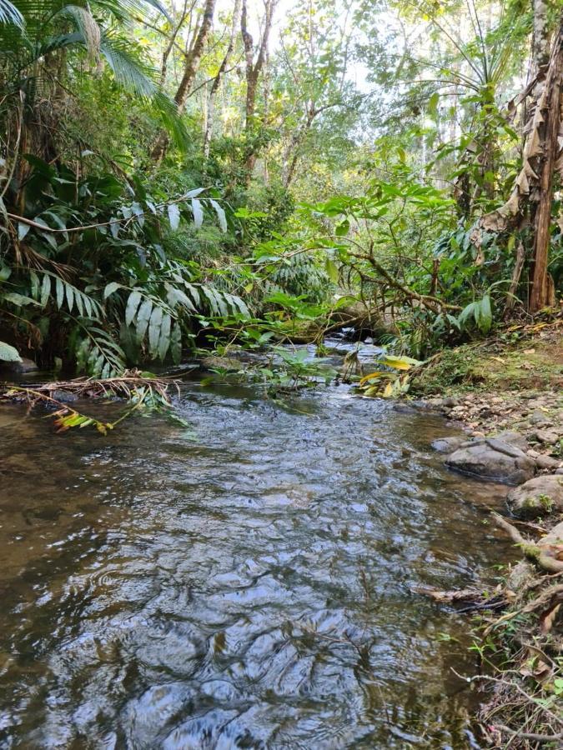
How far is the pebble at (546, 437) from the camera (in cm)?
278.7
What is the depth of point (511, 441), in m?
2.949
